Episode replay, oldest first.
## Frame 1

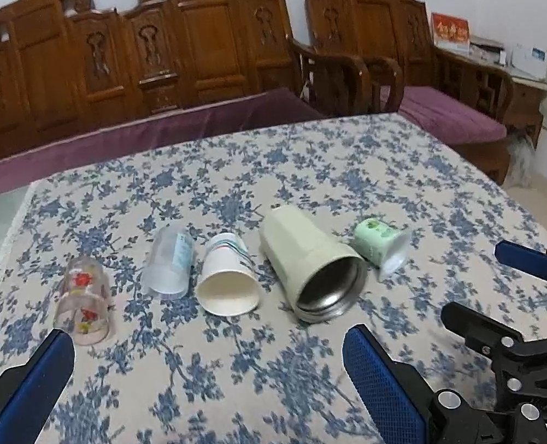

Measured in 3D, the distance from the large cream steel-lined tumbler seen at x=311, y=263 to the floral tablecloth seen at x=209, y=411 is 177 millimeters.
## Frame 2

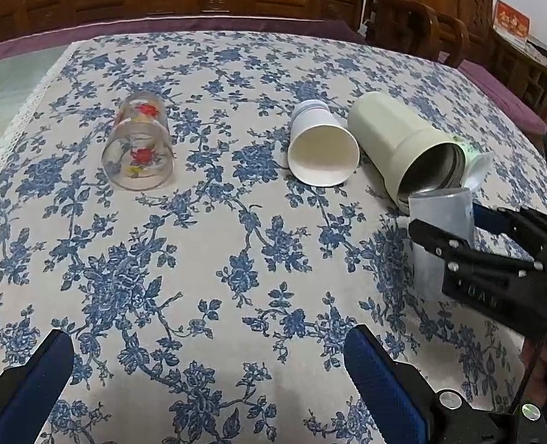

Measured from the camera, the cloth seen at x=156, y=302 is 230 millimeters away.
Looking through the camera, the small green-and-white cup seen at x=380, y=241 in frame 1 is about 404 millimeters away.
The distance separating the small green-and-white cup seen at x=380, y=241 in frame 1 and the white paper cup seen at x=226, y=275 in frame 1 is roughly 194 millimeters.
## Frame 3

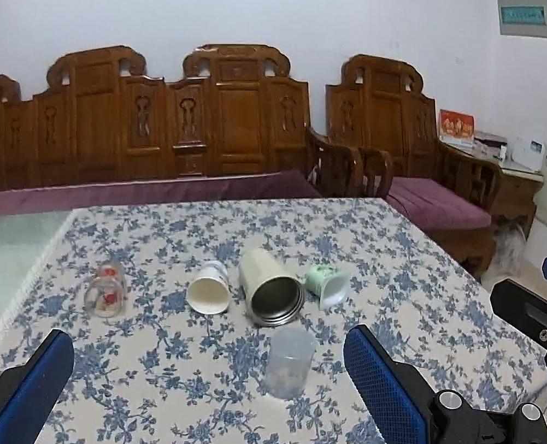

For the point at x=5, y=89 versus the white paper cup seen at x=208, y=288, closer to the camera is the white paper cup seen at x=208, y=288.
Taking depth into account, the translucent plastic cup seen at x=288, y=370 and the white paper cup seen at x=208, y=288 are 210 millimeters apart.
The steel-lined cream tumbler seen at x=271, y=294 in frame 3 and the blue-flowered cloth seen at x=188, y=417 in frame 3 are 246 millimeters apart.
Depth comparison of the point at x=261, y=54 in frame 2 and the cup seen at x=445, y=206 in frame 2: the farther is the point at x=261, y=54 in frame 2.
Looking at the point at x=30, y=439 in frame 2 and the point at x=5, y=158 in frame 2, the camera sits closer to the point at x=30, y=439 in frame 2.
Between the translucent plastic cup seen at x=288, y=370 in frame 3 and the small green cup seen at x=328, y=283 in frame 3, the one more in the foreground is the translucent plastic cup.
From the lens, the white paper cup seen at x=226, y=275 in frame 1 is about 350 millimeters away.
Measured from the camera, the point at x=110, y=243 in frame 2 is 255 millimeters away.
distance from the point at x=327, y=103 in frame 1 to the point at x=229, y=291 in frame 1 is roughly 951 millimeters
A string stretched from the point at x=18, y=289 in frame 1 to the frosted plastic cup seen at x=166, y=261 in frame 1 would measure 261 millimeters.
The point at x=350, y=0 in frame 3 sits 1505 millimeters from the camera.
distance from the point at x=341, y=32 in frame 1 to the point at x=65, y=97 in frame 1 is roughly 1253 millimeters
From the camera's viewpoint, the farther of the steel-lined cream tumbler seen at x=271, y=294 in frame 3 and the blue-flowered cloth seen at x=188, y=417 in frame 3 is the steel-lined cream tumbler.
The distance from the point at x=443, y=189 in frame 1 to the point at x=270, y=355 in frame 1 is 463 millimeters.
